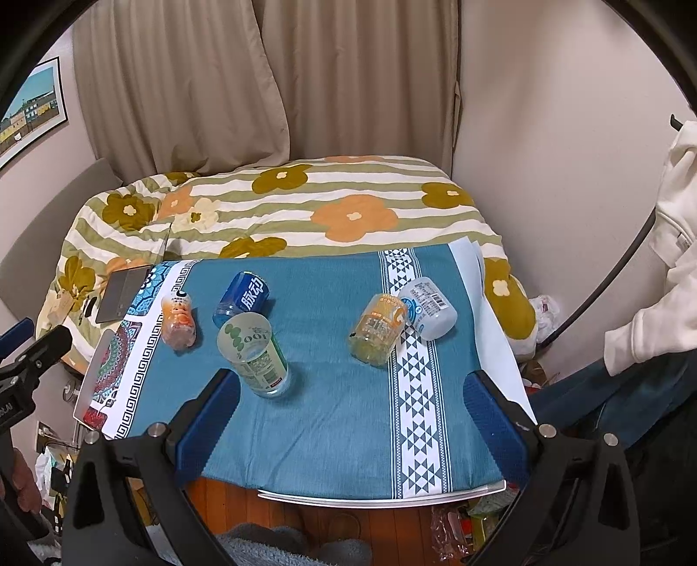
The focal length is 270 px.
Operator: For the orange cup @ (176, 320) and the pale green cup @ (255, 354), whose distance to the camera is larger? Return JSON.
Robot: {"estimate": "orange cup"}
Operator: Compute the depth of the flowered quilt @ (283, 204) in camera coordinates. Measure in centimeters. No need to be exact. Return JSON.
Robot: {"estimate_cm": 97}
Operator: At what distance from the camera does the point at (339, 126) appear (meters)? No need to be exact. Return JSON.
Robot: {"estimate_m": 1.25}
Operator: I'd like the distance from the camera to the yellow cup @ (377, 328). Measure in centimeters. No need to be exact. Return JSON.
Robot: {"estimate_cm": 32}
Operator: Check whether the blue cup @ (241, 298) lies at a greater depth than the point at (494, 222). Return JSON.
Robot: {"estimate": false}
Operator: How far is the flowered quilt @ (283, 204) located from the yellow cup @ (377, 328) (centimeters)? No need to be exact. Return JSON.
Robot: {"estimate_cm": 81}
